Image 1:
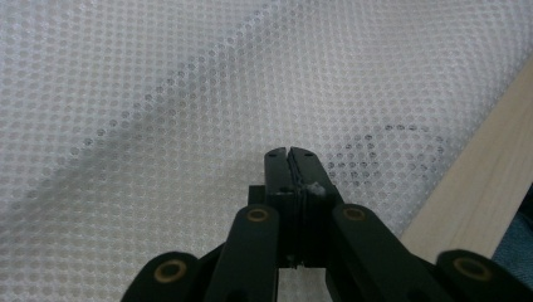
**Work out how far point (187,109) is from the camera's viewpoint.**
roughly 13.8 cm

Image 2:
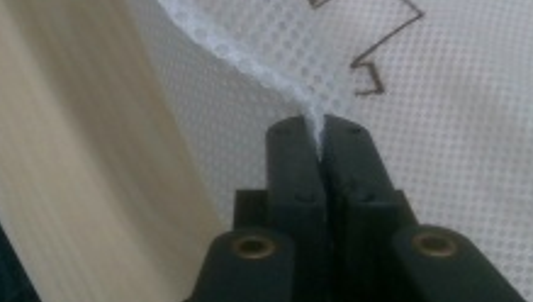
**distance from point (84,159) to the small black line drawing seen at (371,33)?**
roughly 12.8 cm

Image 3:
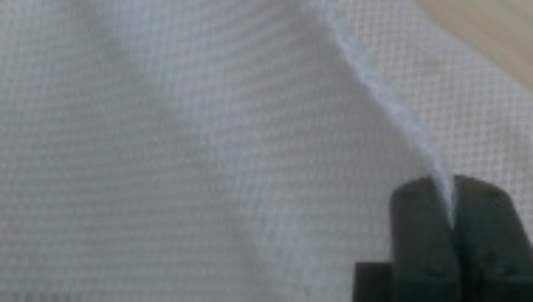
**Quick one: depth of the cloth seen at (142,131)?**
roughly 21.6 cm

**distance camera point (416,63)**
roughly 24.1 cm

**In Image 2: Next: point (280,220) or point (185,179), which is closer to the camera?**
point (280,220)

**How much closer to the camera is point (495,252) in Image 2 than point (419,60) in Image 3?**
4.8 cm

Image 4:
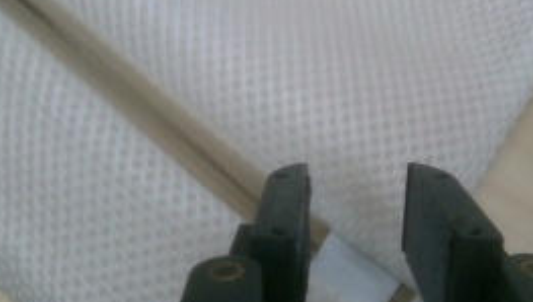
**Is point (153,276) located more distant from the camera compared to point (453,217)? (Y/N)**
Y

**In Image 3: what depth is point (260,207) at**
roughly 17.9 cm

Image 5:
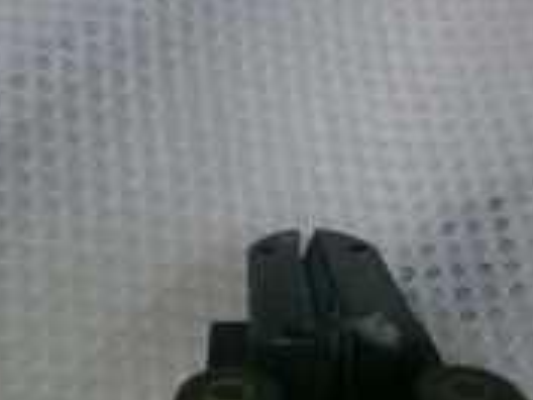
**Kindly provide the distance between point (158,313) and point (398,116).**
roughly 6.3 cm

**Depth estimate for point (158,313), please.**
roughly 11.2 cm

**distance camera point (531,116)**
roughly 12.8 cm

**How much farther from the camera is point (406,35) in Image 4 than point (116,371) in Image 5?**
5.2 cm

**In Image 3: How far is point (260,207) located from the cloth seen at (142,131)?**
roughly 5.8 cm

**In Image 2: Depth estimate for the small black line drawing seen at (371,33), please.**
roughly 22.2 cm

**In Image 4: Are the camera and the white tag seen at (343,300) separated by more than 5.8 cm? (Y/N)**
Y

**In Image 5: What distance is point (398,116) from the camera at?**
roughly 13.6 cm

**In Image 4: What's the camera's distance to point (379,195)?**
roughly 11.9 cm

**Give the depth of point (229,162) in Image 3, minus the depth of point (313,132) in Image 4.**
7.3 cm

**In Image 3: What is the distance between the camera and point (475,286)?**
roughly 7.7 cm

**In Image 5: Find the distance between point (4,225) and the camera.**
roughly 11.4 cm

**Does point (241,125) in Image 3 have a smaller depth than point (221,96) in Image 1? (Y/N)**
N

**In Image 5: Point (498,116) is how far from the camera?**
roughly 13.1 cm

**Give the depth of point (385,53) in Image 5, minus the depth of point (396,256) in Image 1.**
8.9 cm

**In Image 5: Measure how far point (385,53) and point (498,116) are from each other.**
roughly 2.8 cm

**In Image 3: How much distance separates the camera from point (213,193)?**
roughly 19.4 cm

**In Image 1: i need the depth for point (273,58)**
roughly 15.0 cm

